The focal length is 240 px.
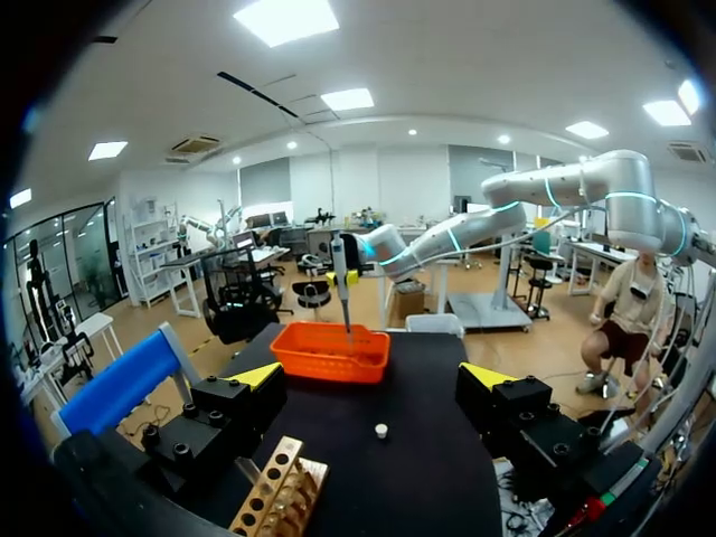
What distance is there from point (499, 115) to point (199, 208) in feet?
20.296

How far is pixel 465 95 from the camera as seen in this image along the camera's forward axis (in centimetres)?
218.0

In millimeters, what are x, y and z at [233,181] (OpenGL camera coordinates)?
(-3692, 2661, -5327)

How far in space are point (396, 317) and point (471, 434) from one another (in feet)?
6.773

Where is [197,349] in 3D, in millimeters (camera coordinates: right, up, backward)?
(-1724, -710, -1861)

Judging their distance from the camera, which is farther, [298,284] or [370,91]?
[370,91]

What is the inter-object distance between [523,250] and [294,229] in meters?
4.461

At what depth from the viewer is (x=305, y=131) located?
3.320 m

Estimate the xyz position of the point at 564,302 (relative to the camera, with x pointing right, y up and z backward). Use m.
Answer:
(2.661, -0.319, -2.406)

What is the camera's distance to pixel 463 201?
4.552m

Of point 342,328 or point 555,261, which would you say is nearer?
point 342,328

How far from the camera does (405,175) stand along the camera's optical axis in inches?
191.26

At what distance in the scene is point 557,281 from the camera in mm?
3017

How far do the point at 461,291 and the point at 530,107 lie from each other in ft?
9.509

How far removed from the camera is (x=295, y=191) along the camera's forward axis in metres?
5.280

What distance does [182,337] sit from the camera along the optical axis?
2.042 meters

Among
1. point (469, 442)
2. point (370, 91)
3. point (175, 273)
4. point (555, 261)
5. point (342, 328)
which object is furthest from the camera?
point (175, 273)

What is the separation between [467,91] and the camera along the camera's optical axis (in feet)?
6.693

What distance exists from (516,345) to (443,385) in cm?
172.8

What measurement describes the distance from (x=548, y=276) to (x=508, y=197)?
3.814 metres

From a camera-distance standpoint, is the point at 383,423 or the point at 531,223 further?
the point at 531,223

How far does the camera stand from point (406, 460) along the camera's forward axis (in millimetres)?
333

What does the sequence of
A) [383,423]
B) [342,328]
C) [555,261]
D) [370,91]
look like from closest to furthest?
[383,423] → [342,328] → [555,261] → [370,91]
